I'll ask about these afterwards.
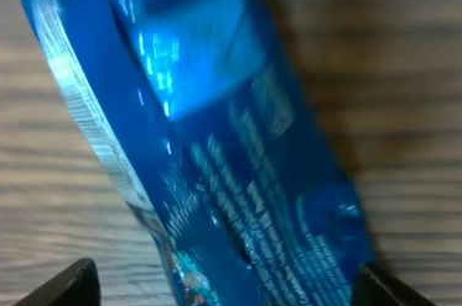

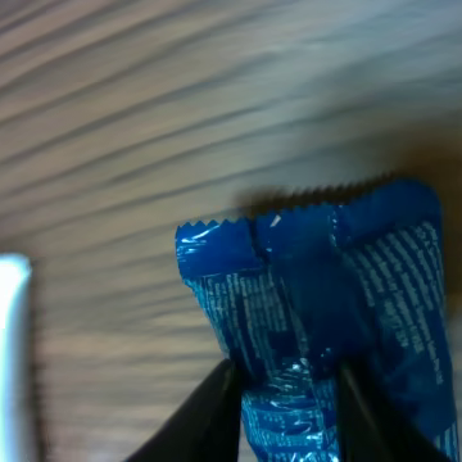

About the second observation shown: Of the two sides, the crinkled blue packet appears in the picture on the right.
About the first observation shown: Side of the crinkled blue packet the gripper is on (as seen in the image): right
